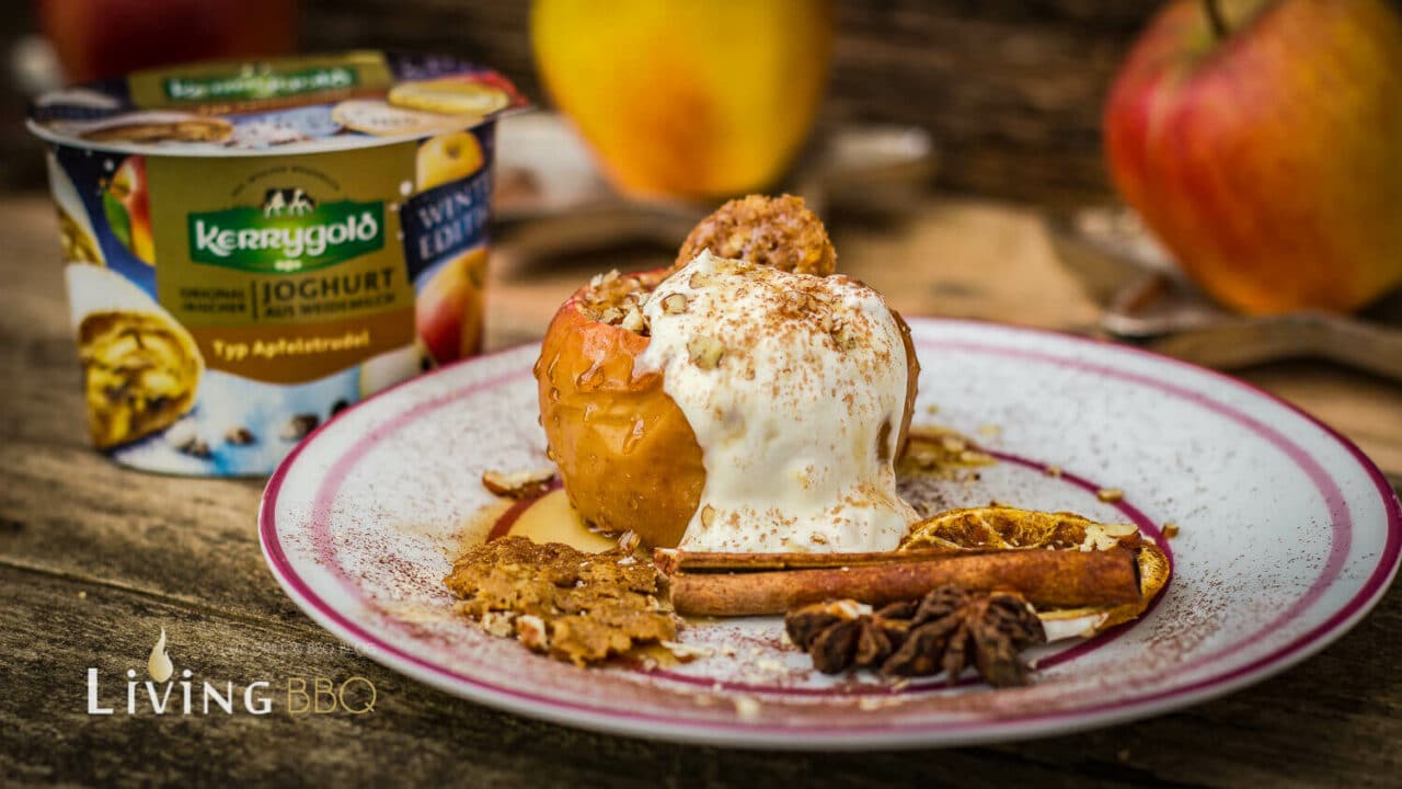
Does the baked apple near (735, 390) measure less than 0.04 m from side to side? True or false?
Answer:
False.
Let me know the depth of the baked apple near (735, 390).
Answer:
~0.360 m.
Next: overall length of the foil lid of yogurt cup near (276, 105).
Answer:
~0.098 m.
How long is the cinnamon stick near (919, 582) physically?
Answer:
~0.076 m.
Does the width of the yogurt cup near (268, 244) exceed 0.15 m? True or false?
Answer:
False.
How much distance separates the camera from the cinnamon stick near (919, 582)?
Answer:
~0.344 m.
